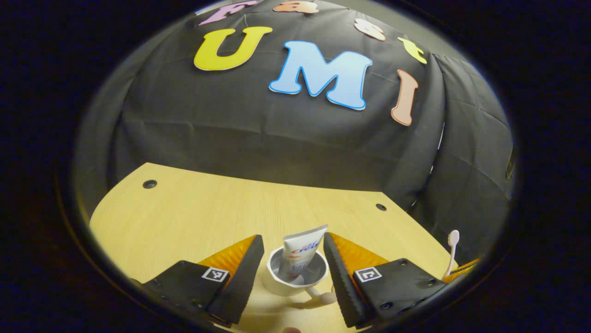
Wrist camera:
**how far apart the spot at <401, 254> and the spot at <365, 165>
(in inches) A rough figure will do.**
18 inches

**how far apart the spot at <251, 88> and the spot at <395, 158>
(in inches) A rough figure will do.**
28 inches

**how far apart the spot at <289, 221> and the spot at <279, 194>
(in inches) A rough figure will do.**
6 inches

**Give the depth of the spot at <395, 158> relative to the camera. (in inches) A rough figure will do.**
24 inches

**Does the gap between the lens and the spot at <251, 88> exceed 40 inches? Return a boolean.**
false

**Could you estimate how far the spot at <365, 165> is from the camera? (in inches) A rough figure will do.**
24 inches

